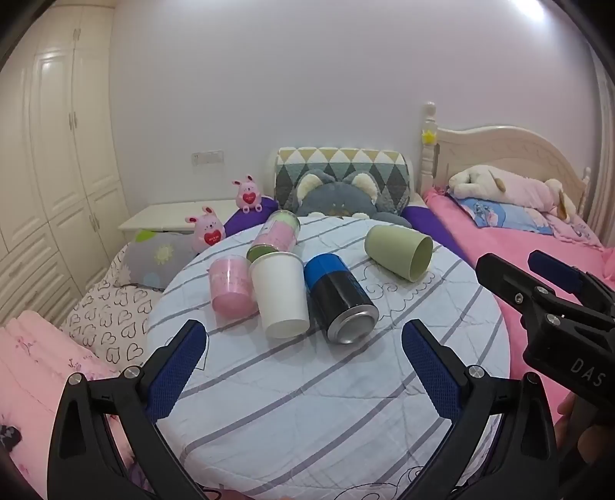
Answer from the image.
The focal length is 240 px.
Which way would a fan aimed from the white paper cup at <276, 273> at the pale green cup at <400, 249> push the air, left or right as seen by the camera? right
In a mirrored, selfie-style preview of this shot, which way from the pink-green can at <278, 235> is the pale green cup at <400, 249>: right or left? left
